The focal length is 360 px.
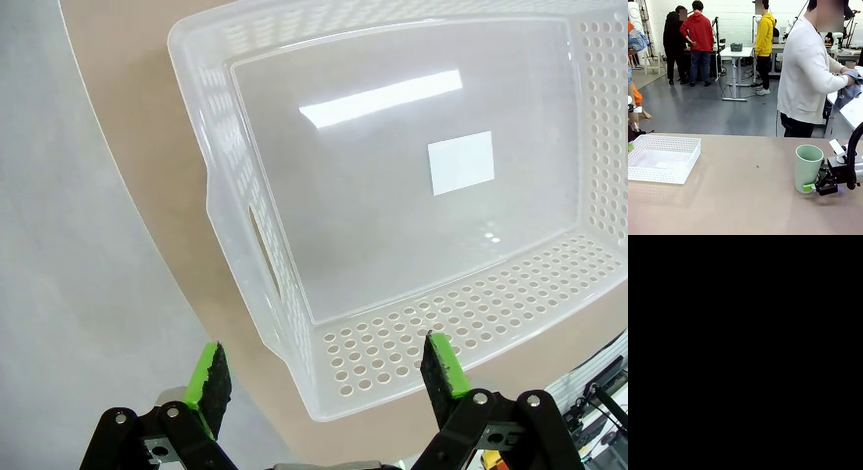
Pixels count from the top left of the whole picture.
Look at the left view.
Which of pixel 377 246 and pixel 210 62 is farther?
pixel 377 246

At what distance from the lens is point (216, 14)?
10.3cm

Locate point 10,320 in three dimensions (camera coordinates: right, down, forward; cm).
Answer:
(-126.2, 33.8, 106.0)

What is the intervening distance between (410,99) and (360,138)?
0.128 feet

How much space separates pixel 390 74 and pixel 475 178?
93 mm

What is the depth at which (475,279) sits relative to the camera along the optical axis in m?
0.25

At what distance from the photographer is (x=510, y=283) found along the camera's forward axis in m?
0.24

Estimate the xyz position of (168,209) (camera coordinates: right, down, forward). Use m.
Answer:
(-0.087, -0.018, 0.201)

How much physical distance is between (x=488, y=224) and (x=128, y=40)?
26.7 centimetres

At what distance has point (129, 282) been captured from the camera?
1088mm

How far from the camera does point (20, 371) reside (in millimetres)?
1165

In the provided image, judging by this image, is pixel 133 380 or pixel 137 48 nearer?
pixel 137 48

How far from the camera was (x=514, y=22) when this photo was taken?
182 mm

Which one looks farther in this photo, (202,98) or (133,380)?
(133,380)

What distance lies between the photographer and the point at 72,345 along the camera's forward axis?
1.15 metres

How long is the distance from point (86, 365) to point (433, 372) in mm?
1534

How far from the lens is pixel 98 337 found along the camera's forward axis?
1.15 meters
